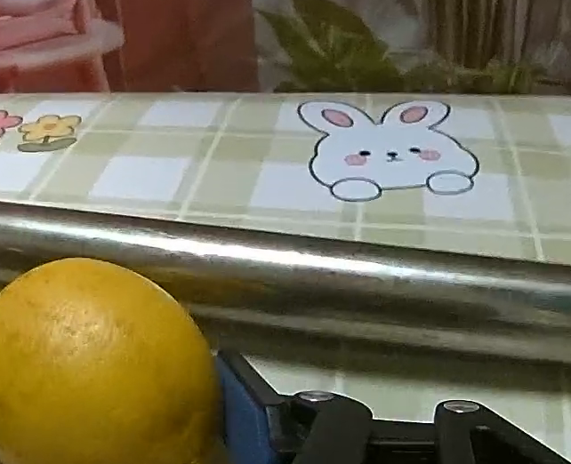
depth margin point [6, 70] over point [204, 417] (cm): 41.4
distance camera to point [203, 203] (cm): 25.1
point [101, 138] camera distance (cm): 29.8
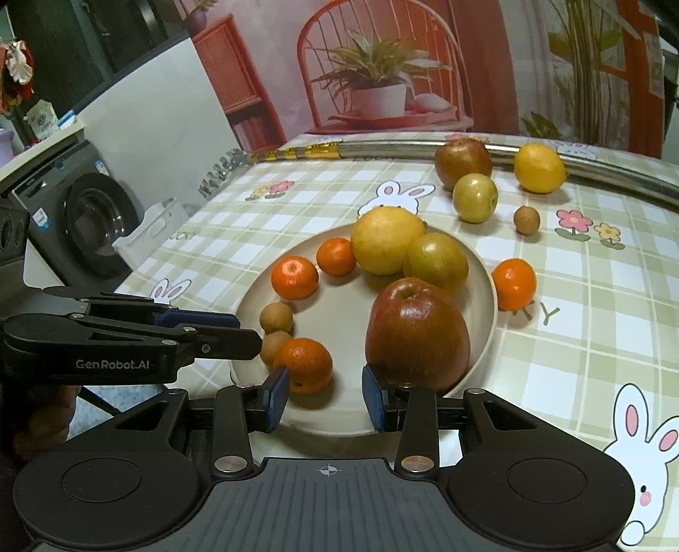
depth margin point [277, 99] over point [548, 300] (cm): 57.3
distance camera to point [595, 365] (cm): 15.0
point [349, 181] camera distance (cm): 42.3
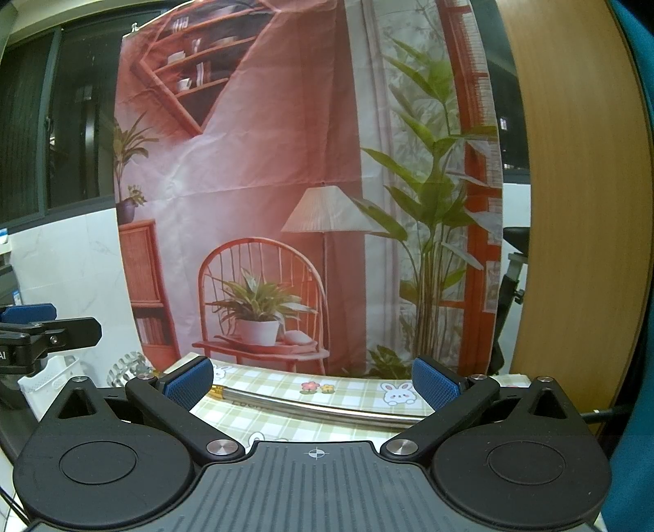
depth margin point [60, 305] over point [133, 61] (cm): 40.9
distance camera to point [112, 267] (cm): 126.0
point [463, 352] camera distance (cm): 80.6
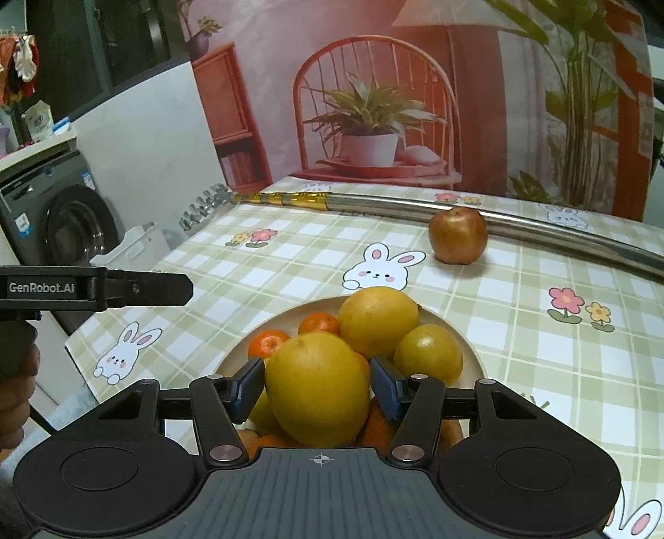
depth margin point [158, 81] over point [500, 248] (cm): 68.1
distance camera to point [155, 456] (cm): 5.0
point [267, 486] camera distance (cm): 4.7
